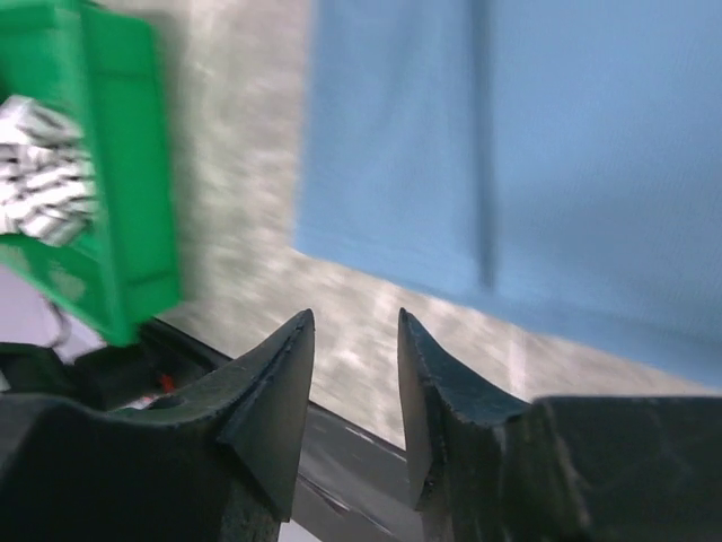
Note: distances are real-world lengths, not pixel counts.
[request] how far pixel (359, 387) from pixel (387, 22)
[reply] roughly 20.5 centimetres
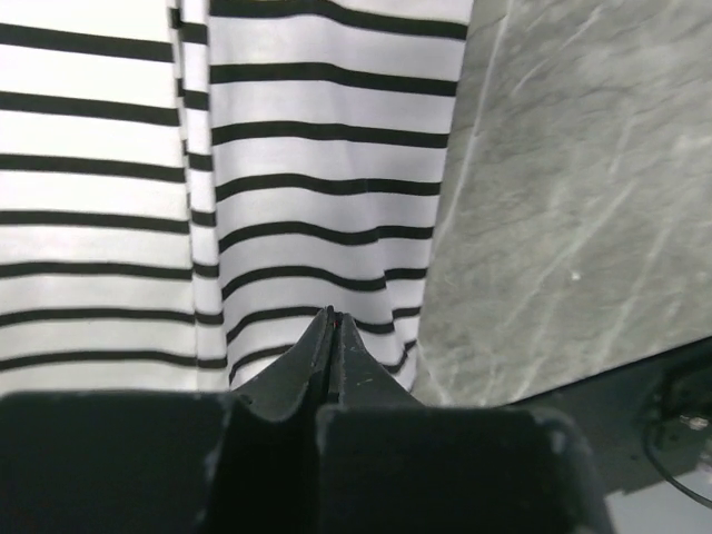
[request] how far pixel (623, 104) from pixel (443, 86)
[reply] roughly 8.7 centimetres
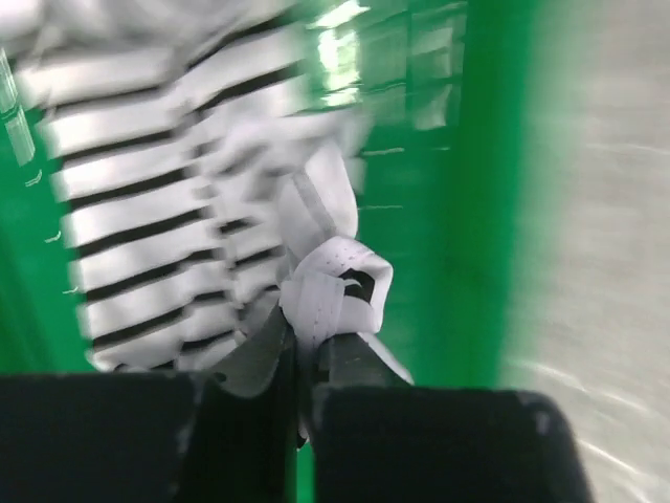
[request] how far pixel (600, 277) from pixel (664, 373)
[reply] roughly 11.3 centimetres
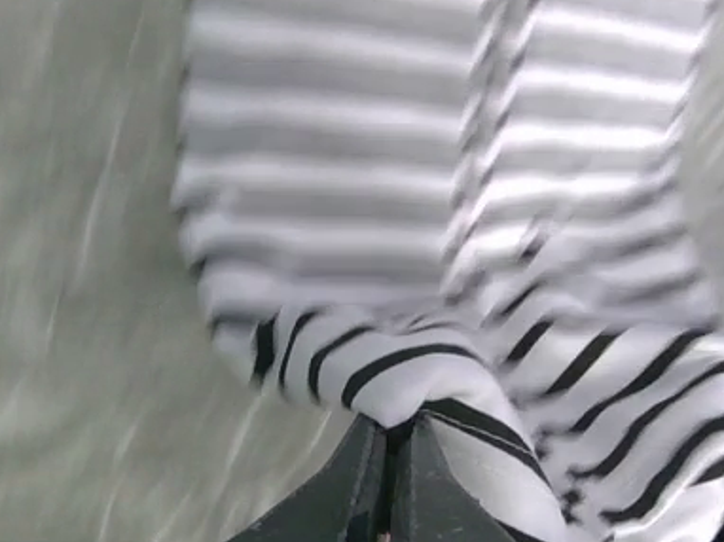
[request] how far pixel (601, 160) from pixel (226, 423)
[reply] roughly 16.8 centimetres
